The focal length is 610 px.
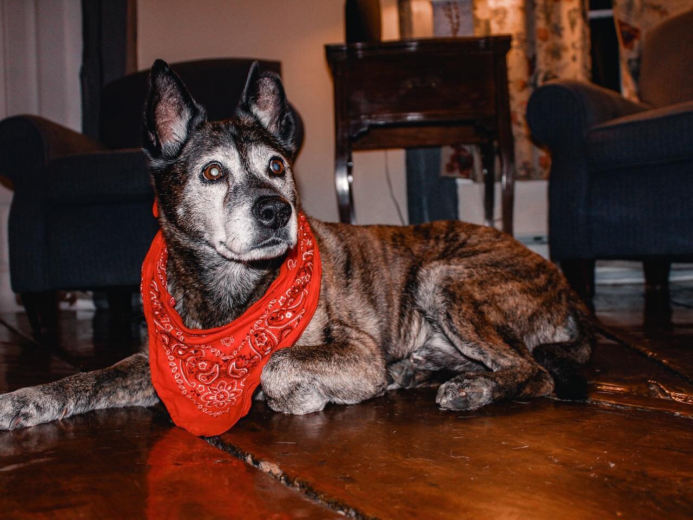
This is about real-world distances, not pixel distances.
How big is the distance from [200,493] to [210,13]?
597cm

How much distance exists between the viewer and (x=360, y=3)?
14.6 feet

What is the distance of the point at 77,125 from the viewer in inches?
243

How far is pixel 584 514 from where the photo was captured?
1054 millimetres

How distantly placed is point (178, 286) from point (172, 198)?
0.30 meters

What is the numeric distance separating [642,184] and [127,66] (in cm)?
481

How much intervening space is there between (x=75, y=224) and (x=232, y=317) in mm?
2334

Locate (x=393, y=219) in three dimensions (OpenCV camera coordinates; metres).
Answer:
(0.47, -0.40, 6.10)

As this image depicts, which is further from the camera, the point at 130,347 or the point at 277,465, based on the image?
the point at 130,347

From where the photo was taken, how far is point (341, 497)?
1.16m

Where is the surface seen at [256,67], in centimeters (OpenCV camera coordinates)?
(-33, -71, 228)

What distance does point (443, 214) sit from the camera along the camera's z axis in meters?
5.83

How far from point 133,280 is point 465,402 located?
275 centimetres

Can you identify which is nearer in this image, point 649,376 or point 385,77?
point 649,376

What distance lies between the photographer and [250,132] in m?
2.18

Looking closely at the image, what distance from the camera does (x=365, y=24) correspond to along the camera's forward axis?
14.6 feet

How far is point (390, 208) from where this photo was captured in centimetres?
610

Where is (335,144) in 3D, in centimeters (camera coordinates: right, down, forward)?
(-8, -82, 435)

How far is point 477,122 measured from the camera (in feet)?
14.2

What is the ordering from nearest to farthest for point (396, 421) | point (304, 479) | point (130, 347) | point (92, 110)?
1. point (304, 479)
2. point (396, 421)
3. point (130, 347)
4. point (92, 110)

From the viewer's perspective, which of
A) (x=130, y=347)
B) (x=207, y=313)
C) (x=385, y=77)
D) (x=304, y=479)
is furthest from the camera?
(x=385, y=77)

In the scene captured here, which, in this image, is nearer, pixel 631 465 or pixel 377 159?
pixel 631 465

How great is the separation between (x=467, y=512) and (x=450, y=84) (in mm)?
3647
